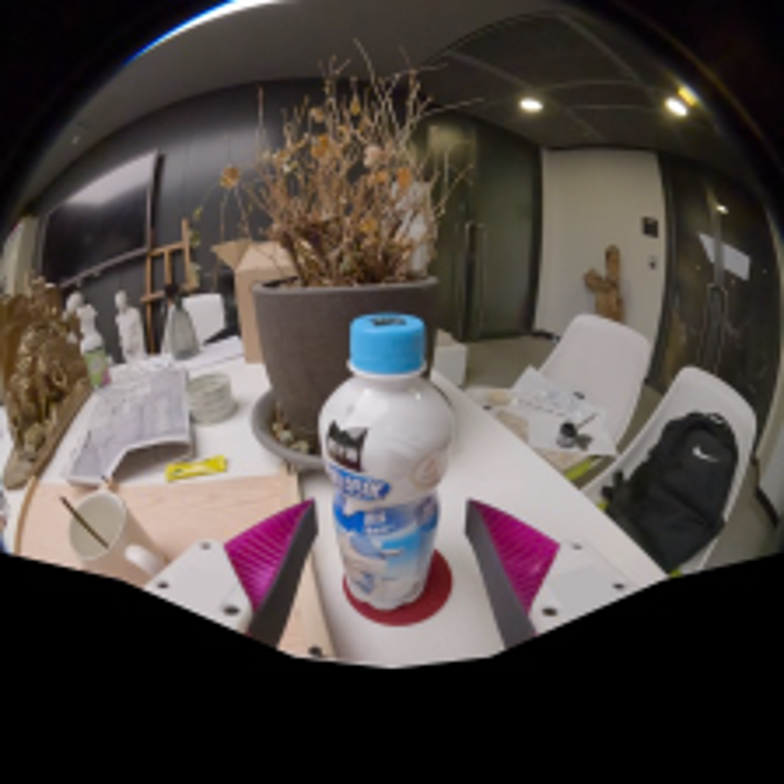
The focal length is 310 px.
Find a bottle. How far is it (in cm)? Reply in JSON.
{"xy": [386, 435], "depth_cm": 11.6}
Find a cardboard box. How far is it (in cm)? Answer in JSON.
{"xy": [264, 264], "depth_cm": 56.5}
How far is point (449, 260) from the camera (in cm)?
288.7
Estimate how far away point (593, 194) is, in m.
2.35
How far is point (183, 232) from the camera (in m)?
1.60
